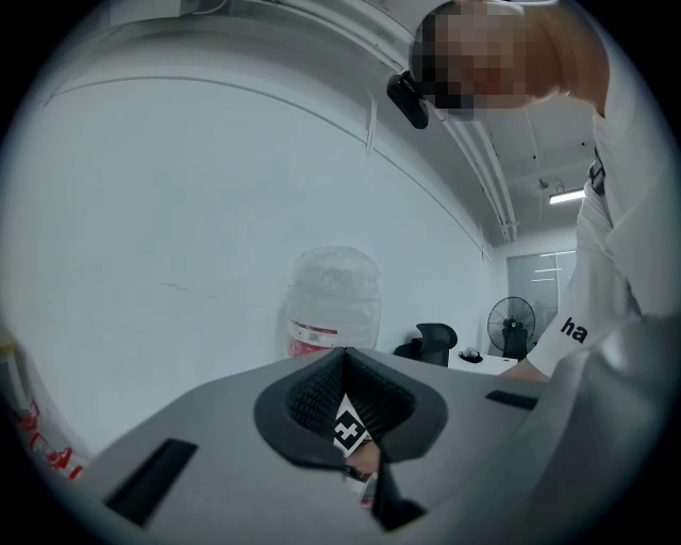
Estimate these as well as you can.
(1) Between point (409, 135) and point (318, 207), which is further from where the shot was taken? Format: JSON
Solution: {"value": "point (409, 135)"}
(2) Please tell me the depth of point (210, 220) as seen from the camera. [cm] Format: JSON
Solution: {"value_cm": 40.6}
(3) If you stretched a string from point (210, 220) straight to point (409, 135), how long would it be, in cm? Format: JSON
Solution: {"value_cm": 164.2}
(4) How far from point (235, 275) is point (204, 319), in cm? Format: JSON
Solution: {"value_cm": 16.6}
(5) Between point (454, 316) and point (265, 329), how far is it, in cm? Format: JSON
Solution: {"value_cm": 149.8}
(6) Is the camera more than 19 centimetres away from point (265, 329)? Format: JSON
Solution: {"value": true}
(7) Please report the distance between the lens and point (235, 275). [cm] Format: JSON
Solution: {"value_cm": 44.0}
